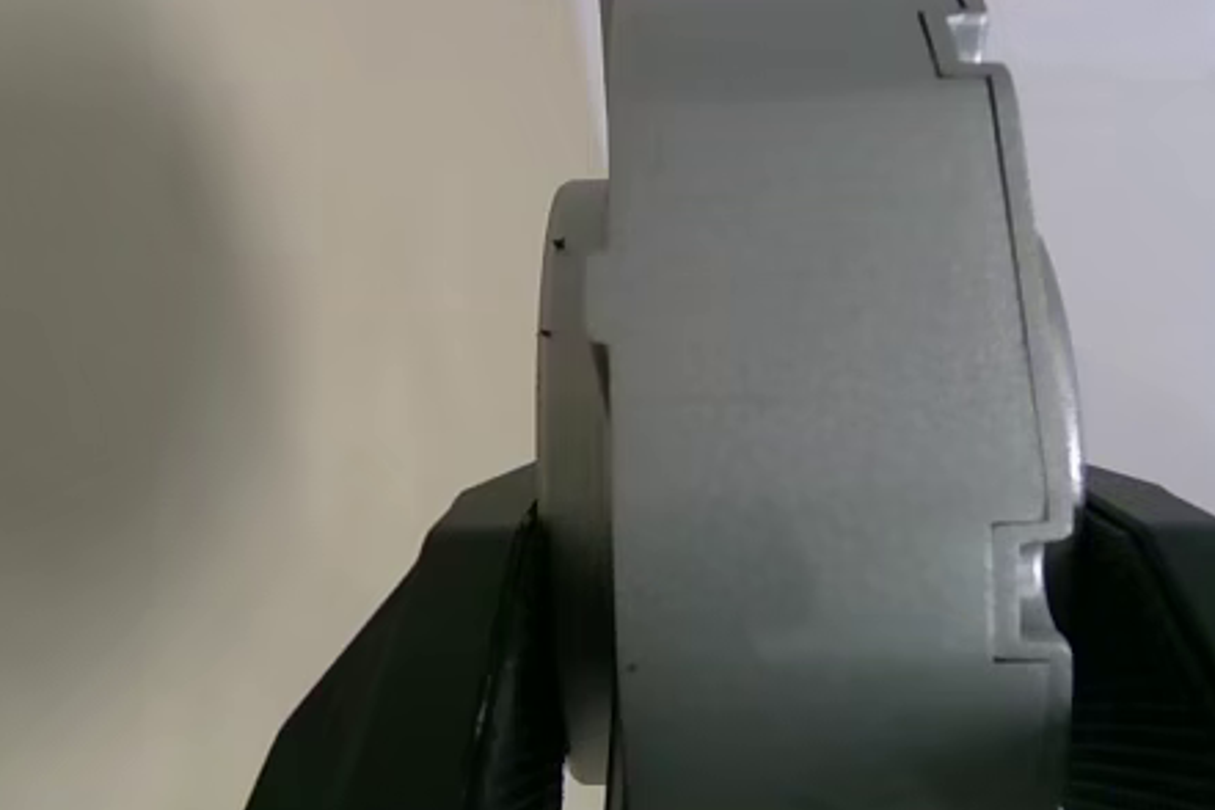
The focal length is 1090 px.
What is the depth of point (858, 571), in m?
0.071
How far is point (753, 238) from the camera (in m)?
0.077
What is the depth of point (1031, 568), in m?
0.073
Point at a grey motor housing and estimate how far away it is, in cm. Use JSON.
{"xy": [814, 414], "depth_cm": 7.3}
